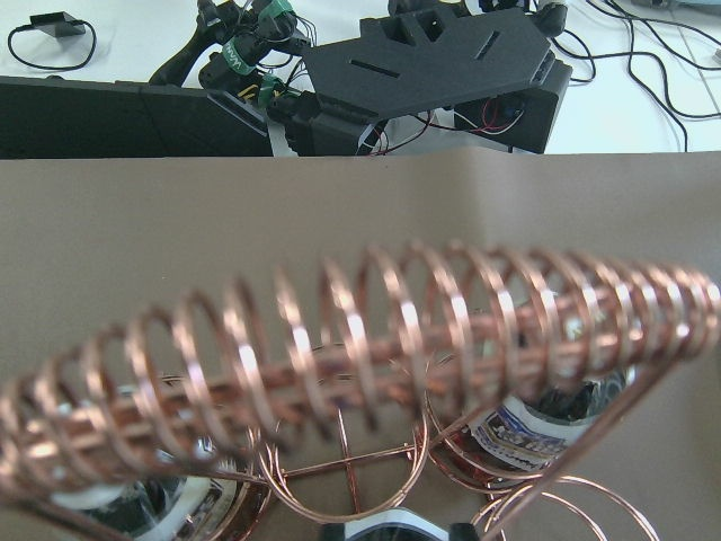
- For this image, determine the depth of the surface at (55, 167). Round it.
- 48 cm
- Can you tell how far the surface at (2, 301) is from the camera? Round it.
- 42 cm
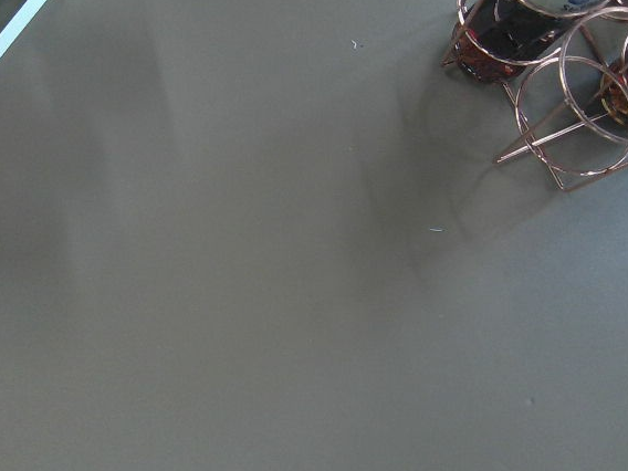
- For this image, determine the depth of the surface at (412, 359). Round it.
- 37 cm
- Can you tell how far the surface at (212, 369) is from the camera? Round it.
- 36 cm
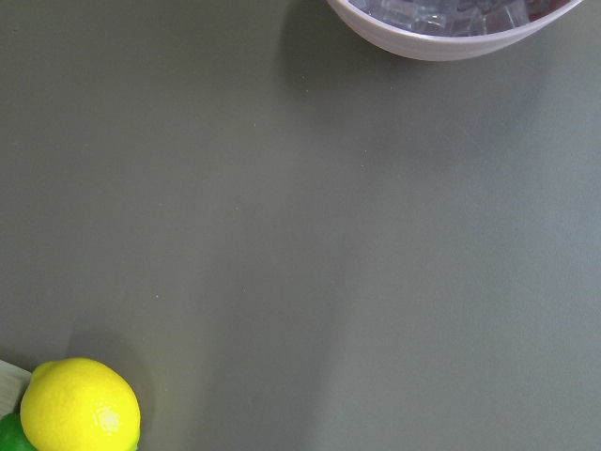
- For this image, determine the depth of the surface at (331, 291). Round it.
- 34 cm
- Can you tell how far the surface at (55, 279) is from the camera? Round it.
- 36 cm
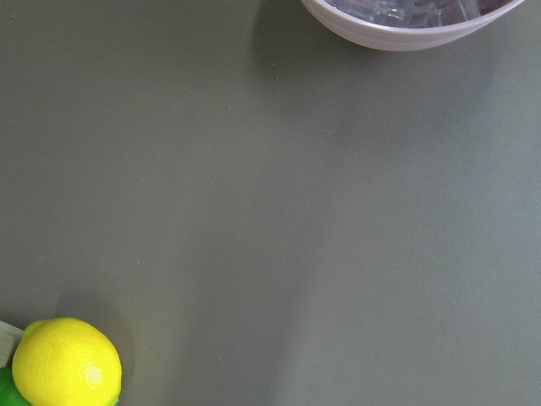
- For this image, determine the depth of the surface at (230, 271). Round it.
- 34 cm
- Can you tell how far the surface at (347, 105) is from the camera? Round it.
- 33 cm
